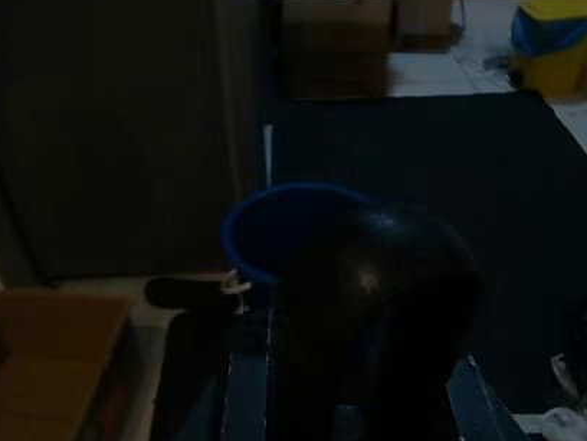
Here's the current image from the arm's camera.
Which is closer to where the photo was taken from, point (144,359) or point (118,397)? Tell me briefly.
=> Going with point (118,397).
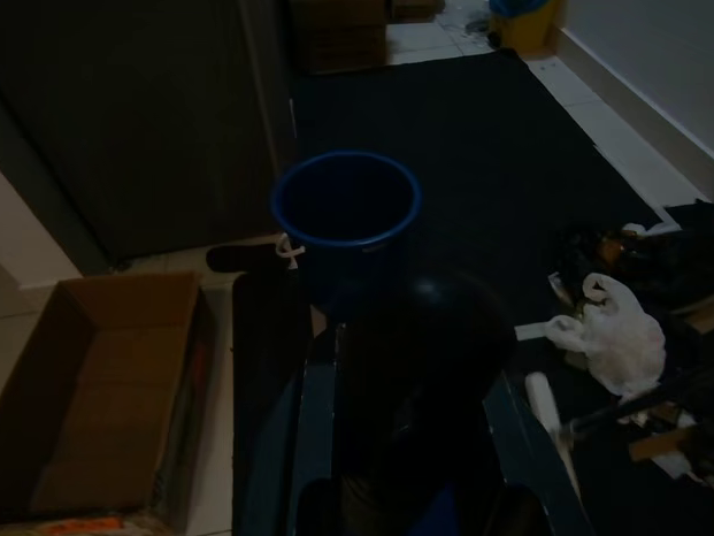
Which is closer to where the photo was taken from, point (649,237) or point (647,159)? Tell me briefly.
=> Going with point (649,237).
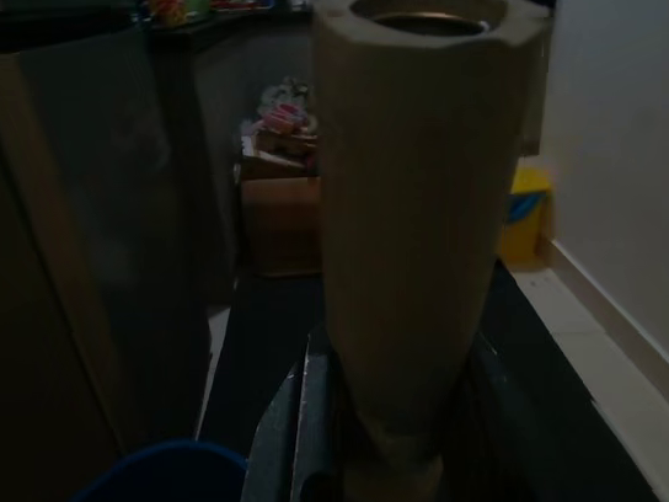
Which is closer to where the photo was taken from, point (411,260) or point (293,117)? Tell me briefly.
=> Going with point (411,260).
